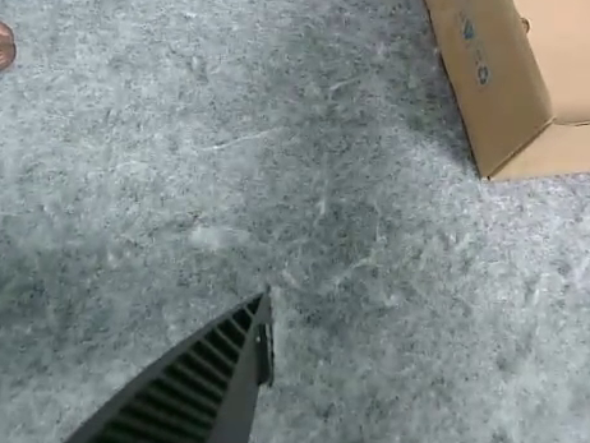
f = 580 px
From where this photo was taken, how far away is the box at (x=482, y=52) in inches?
9.5 inches

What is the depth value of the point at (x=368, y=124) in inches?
9.9 inches

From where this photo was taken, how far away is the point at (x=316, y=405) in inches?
8.0 inches

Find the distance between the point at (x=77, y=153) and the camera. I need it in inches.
8.7 inches

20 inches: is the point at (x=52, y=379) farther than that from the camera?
no

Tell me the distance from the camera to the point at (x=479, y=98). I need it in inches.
9.7 inches

